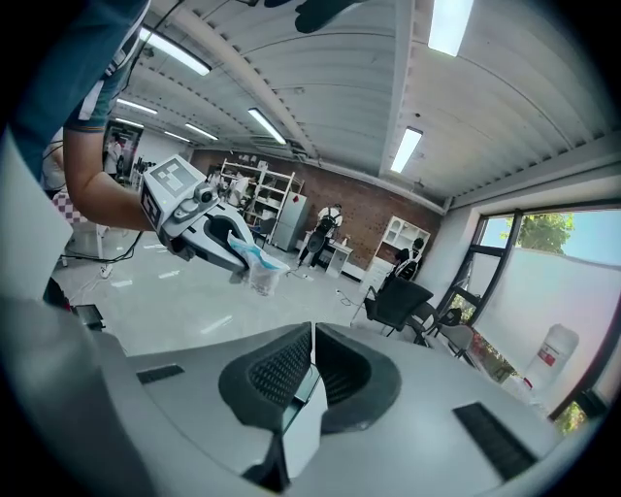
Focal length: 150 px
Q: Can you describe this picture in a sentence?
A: A fisheye view from a gripper shows a person's arm with a second gripper device holding a clear and blue plastic item, in a bright room with shelves, a fridge, chairs and other people in the background.
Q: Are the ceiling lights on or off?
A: They're on.
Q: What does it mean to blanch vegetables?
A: Boil them briefly, then cool them in ice water.
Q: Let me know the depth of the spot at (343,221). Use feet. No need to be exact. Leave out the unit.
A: 14
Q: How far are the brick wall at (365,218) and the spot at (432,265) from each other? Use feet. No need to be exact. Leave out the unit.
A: 7
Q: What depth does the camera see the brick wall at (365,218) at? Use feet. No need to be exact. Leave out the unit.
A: 13
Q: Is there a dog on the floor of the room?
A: No, there's no dog in view.
